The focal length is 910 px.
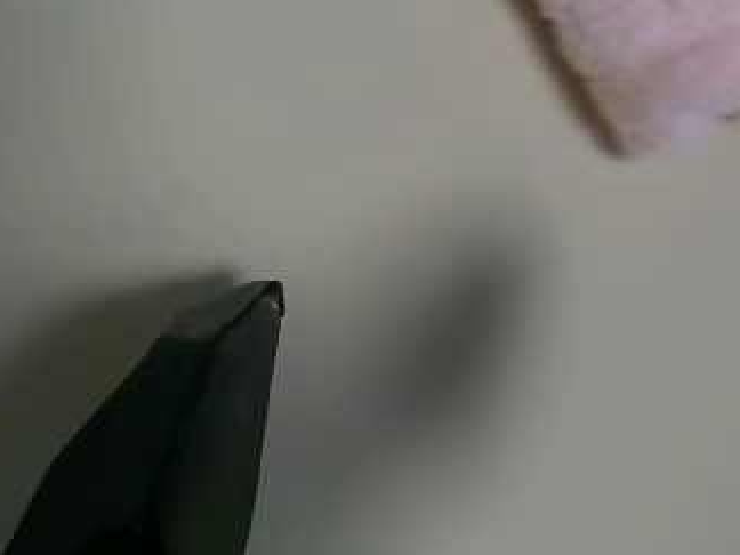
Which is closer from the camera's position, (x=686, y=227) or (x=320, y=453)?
(x=320, y=453)

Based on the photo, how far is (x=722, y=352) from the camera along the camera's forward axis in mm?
208

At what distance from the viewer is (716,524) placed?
20.1cm

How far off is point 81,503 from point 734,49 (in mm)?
148

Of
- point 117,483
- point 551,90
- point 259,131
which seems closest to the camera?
point 117,483

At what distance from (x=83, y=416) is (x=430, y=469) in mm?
60

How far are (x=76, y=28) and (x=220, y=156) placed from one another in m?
0.027

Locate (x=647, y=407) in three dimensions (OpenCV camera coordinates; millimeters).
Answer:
(60, 28, 192)

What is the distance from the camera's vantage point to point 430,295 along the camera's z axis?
0.535 ft

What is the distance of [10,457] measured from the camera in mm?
124

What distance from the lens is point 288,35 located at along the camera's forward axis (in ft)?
0.478

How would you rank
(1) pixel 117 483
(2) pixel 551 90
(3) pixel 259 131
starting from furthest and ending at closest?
(2) pixel 551 90 → (3) pixel 259 131 → (1) pixel 117 483

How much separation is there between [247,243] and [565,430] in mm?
76

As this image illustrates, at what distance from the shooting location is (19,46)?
0.406ft

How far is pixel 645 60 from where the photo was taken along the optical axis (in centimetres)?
17.5

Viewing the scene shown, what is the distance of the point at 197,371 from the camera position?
9.6cm

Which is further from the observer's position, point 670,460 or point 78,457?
point 670,460

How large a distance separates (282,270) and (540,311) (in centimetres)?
5.7

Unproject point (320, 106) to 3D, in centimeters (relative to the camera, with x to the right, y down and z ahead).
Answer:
(-0.8, -2.8, 14.9)

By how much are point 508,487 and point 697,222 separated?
0.271ft

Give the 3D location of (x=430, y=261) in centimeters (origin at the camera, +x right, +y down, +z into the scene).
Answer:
(1.1, -0.3, 16.3)

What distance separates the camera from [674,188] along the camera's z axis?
0.669 feet
